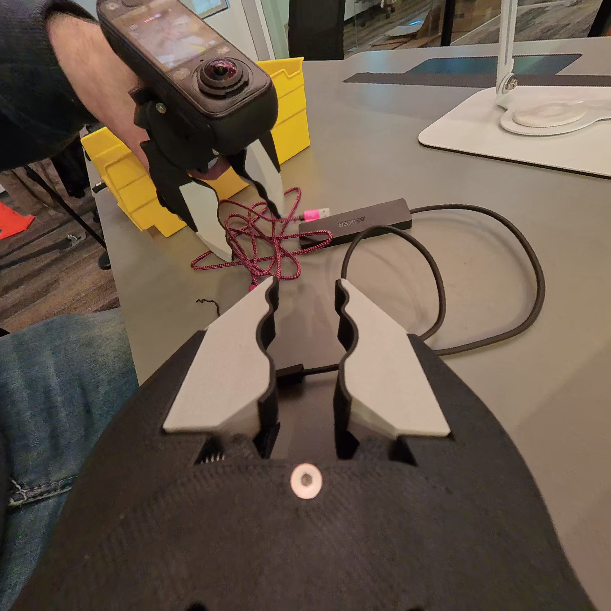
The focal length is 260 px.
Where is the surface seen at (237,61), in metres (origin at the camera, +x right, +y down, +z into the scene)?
(-0.032, -0.116, 0.122)

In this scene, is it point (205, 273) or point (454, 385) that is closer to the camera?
point (454, 385)

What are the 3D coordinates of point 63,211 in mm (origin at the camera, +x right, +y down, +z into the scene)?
(-2411, -937, 2554)

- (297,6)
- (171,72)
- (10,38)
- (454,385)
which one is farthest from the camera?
(297,6)

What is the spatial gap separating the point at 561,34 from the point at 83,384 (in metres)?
3.758

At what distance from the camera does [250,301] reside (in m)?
0.110

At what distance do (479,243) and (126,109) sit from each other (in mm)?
286

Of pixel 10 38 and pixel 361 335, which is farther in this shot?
pixel 10 38

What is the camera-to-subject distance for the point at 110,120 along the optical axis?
190 millimetres

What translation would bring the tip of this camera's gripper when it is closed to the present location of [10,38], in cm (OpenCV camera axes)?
(-18.6, -15.3, 0.9)

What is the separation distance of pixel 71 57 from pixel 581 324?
367 millimetres

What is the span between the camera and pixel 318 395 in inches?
6.73

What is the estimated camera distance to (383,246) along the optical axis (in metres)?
0.238

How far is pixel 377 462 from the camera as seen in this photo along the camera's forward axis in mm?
52

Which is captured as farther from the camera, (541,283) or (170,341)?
(170,341)

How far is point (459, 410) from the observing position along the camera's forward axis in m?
0.067

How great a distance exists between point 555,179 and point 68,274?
8.186 feet

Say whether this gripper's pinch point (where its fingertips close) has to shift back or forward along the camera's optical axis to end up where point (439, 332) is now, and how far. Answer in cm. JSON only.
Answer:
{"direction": "forward", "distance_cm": 2.3}

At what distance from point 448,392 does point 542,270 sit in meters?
0.177

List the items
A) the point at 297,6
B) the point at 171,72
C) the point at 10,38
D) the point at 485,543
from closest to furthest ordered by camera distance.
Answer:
the point at 485,543 → the point at 171,72 → the point at 10,38 → the point at 297,6

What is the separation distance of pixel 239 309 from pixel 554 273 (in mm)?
216

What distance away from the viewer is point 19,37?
0.530 ft

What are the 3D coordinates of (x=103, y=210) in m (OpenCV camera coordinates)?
(-0.373, -0.176, 0.474)

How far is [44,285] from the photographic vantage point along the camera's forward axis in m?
1.824

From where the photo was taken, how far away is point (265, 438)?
0.162 m

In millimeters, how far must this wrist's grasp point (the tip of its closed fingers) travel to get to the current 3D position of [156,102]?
151

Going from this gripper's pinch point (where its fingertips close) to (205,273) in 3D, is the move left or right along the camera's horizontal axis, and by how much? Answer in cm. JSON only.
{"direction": "left", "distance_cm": 11.0}
